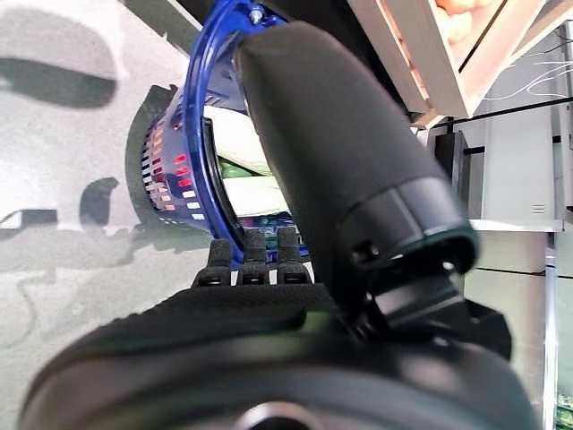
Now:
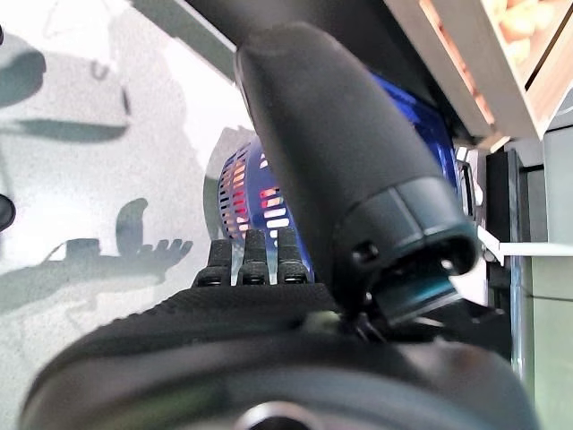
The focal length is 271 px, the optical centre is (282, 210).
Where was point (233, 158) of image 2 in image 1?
[155, 120]
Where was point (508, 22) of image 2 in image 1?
out of view
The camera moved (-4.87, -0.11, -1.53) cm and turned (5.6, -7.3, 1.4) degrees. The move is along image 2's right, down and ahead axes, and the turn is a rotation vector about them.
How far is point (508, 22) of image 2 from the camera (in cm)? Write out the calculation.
Same point in image 1: out of view, so can't triangulate
Estimated depth ≈ 34.9 cm
